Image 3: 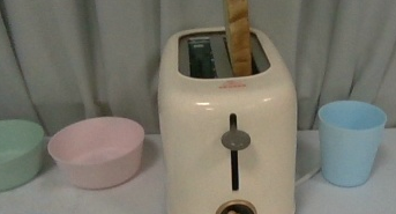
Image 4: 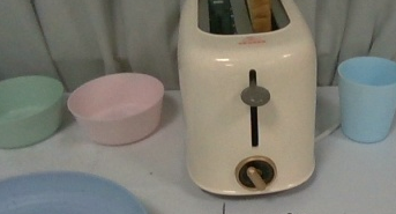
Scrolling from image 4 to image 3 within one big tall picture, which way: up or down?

Up

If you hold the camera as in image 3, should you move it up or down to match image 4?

Down

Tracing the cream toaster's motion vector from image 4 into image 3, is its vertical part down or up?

Down

